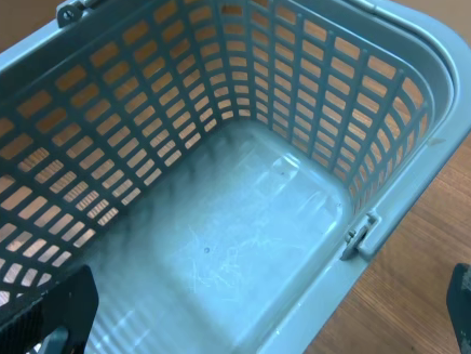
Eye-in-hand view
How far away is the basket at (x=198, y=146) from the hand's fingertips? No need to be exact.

0.42 meters away.

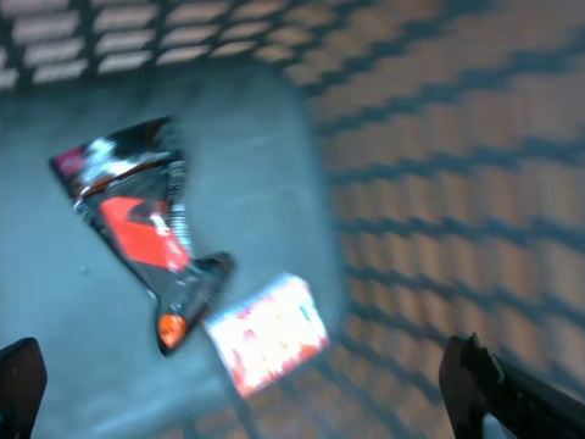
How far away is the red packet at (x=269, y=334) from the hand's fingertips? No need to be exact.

0.18 meters away.

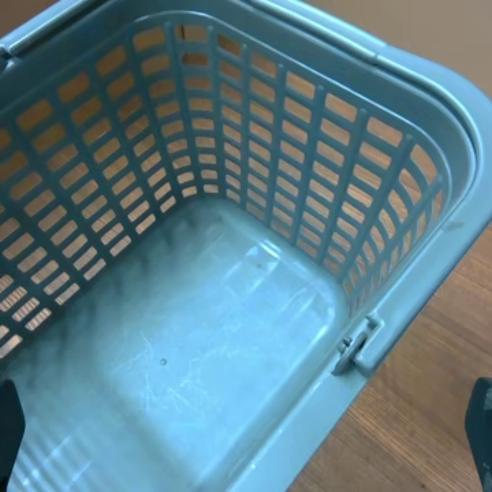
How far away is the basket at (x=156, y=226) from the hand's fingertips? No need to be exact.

0.42 meters away.

